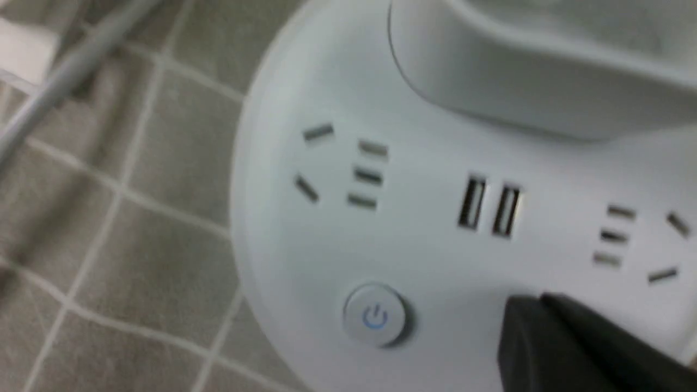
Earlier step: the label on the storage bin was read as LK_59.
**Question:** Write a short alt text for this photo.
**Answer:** A blurry close-up of a round white power strip on a grey checked surface, with a dark object at the bottom edge.

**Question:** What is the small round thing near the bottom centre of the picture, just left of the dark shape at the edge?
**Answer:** It is a round button with a blue power symbol on it.

**Question:** Guess how far the USB sockets @ <506, 211> is from the lens. Reply in plain English.
**Answer:** Along the camera's viewing axis, the USB sockets @ <506, 211> is 0.127 m out.

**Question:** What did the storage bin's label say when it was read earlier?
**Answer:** LK_59

**Question:** Check whether the distance from the camera to pixel <547, 281> is below 0.056 m. Answer yes or no.
**Answer:** no

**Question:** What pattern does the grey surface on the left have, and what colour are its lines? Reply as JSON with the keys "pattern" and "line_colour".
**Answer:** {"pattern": "grid", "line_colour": "white"}

